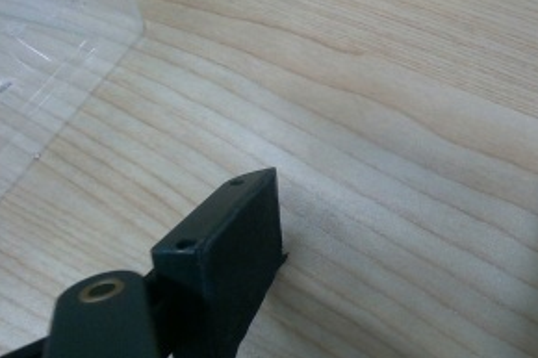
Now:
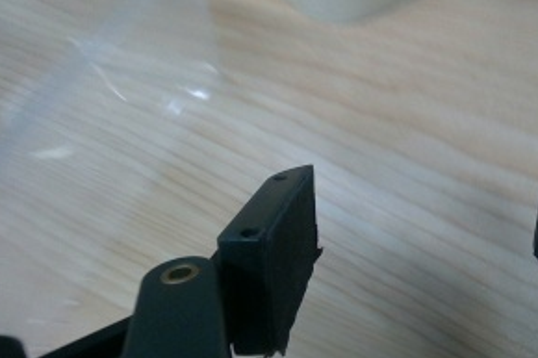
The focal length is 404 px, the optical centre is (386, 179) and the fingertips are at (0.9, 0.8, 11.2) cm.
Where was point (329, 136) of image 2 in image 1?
[268, 108]
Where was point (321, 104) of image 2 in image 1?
[262, 69]
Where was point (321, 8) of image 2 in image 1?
out of view
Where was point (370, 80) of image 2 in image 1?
[326, 41]
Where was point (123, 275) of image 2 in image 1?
out of view
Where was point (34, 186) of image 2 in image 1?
out of view
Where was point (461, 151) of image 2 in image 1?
[432, 130]
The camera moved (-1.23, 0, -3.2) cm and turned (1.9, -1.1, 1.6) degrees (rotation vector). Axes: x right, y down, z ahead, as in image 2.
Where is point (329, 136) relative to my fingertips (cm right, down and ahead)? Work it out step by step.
Same point in image 1: (268, 108)
Lens distortion: small
Without the rotation = (268, 108) rotated by (-1.9, 1.1, -1.6) degrees = (275, 125)
Disparity in x = 275 − 329 = -54 px
Pixels from centre = 275 − 386 = -111 px
Depth = (focal length × move right − pixels from centre × move ahead) / disparity = (404 × (-1.23) − (-111) × (-3.2)) / (-54) = (-496.92 − 355.2) / (-54) = -852.12 / (-54) = 15.8 cm
Right of the camera = (x − centre x) × depth / focal length = (329 − 386) × 15.8 / 404 = -2.2 cm
Down from the camera = (y − centre y) × depth / focal length = (136 − 179) × 15.8 / 404 = -1.7 cm
Offset = (right, down, depth) − fingertips = (-2.2, -1.7, 15.8) − (0.9, 0.8, 11.2) = (-3.1, -2.5, 4.6) cm
Is that point where the fingertips would close? no
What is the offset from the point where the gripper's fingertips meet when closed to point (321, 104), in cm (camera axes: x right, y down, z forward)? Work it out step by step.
Same point in image 1: (262, 69)
Lens distortion: small
Without the rotation = (262, 69) rotated by (-1.9, 1.1, -1.6) degrees = (269, 87)
Disparity in x = 269 − 321 = -52 px
Pixels from centre = 269 − 386 = -117 px
Depth = (focal length × move right − pixels from centre × move ahead) / disparity = (404 × (-1.23) − (-117) × (-3.2)) / (-52) = (-496.92 − 374.4) / (-52) = -871.32 / (-52) = 16.8 cm
Right of the camera = (x − centre x) × depth / focal length = (321 − 386) × 16.8 / 404 = -2.7 cm
Down from the camera = (y − centre y) × depth / focal length = (104 − 179) × 16.8 / 404 = -3.1 cm
Offset = (right, down, depth) − fingertips = (-2.7, -3.1, 16.8) − (0.9, 0.8, 11.2) = (-3.6, -3.9, 5.6) cm
Is that point where the fingertips would close? no
